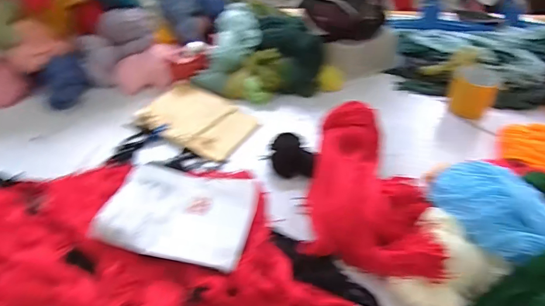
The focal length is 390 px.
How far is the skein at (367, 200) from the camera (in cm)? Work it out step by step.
Endpoints: (366, 104), (367, 273)
Physical span ≈ 26.8 cm
Apparent span = √((367 - 366)² + (273 - 104)²) = 169 px
Depth = focal length · physical span / apparent span = 390 · 26.8 / 169 = 61.8 cm
